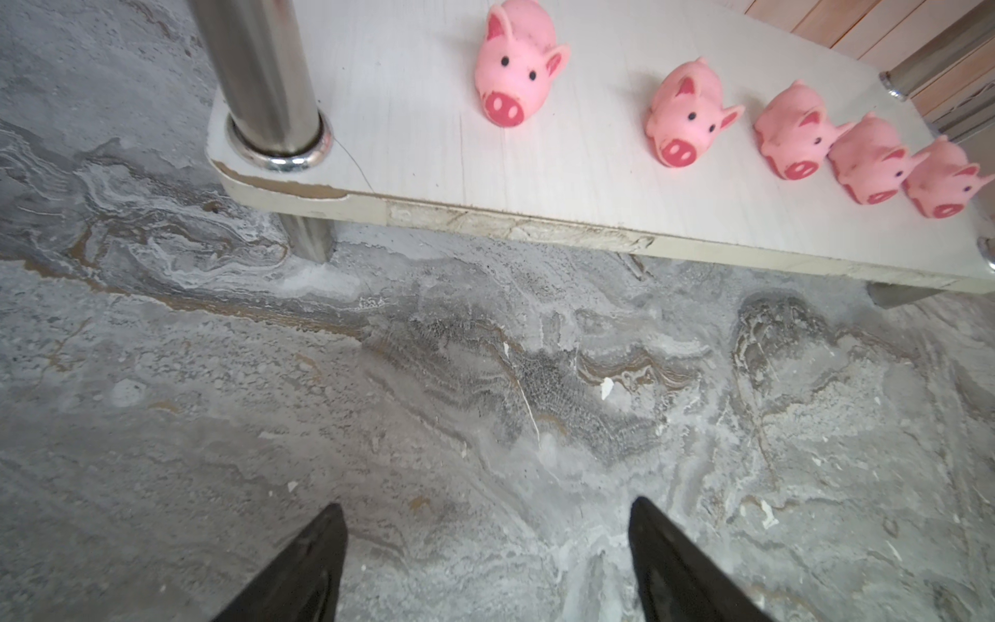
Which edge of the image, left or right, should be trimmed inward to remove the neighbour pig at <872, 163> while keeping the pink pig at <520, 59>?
right

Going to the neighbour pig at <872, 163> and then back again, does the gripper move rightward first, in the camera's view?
yes

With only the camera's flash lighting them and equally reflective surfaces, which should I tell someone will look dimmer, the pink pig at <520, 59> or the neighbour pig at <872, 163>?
the neighbour pig

